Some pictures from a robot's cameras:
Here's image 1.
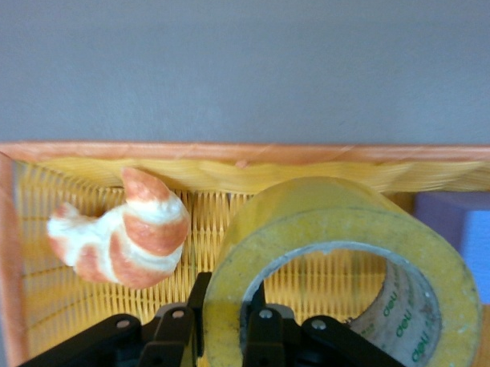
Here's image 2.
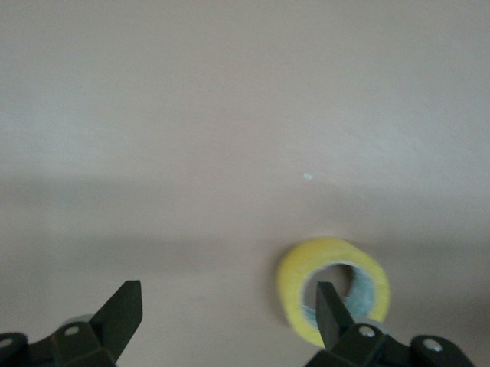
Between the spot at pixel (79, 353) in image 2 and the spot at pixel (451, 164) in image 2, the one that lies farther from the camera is the spot at pixel (451, 164) in image 2.
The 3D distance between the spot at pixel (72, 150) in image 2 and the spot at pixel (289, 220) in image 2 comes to 25.4 cm.
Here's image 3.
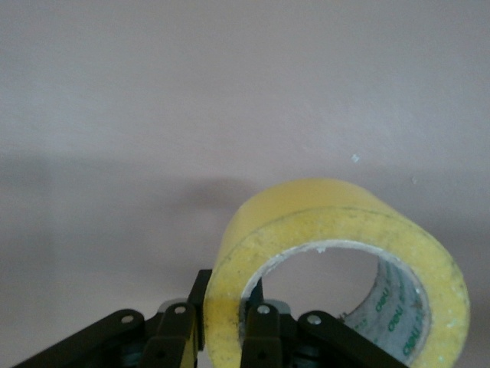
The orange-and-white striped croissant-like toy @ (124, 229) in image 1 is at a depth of 21.3 cm.
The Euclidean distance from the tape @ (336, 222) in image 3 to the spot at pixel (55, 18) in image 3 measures 29.3 cm.
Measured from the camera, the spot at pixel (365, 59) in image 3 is 28.1 cm away.
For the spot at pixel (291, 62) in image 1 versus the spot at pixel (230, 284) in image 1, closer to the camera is the spot at pixel (230, 284) in image 1.
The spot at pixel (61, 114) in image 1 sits 25.7 cm from the camera.
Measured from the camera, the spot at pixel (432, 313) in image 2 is 36.0 cm away.
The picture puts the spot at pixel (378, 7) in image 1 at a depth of 23.7 cm.
